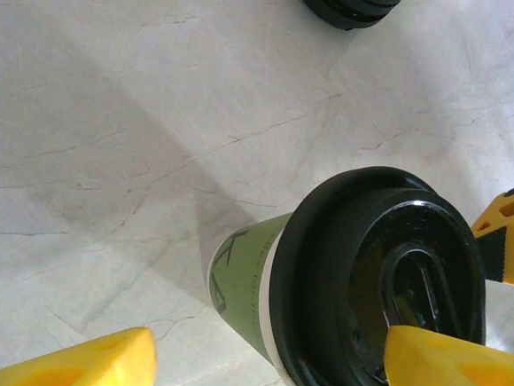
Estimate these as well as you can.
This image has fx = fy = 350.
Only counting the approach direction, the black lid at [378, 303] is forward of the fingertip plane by 2.0 cm.
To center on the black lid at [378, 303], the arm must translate right.
